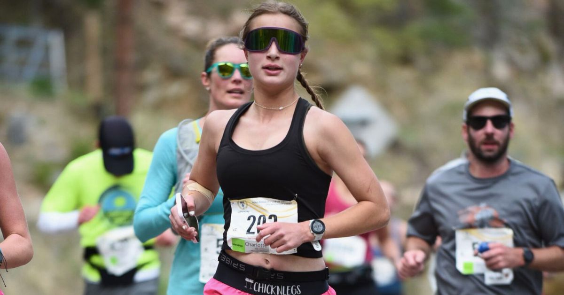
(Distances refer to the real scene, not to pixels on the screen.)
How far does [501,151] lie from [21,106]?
22.5 meters

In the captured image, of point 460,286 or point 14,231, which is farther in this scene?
point 460,286

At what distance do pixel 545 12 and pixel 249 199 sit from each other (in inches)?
2099

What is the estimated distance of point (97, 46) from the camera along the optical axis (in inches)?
1423

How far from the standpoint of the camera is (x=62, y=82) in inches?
1377

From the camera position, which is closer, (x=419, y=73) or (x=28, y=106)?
(x=28, y=106)

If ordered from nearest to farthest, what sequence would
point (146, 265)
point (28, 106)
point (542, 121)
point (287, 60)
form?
1. point (287, 60)
2. point (146, 265)
3. point (28, 106)
4. point (542, 121)

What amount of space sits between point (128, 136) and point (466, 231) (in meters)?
3.62

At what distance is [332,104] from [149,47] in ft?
15.1

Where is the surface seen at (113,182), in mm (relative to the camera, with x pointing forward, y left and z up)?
(12805, 1338, -279)

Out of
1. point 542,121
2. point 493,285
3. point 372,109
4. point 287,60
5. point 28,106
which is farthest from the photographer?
point 542,121

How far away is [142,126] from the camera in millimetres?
33812

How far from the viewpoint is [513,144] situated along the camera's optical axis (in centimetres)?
4519

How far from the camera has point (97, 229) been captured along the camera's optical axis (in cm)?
1271

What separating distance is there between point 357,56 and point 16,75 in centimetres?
1084

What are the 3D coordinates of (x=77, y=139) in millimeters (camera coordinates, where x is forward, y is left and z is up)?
(31359, 3982, 151)

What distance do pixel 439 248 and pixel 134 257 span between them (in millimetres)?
3073

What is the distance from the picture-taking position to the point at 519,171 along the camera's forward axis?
10.1 meters

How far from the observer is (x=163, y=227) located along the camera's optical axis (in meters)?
8.45

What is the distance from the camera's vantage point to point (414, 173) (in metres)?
39.5

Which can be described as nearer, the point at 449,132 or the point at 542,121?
the point at 449,132

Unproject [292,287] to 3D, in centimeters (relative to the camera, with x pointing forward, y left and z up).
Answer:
(642, -4, -56)

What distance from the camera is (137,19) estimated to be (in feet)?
124
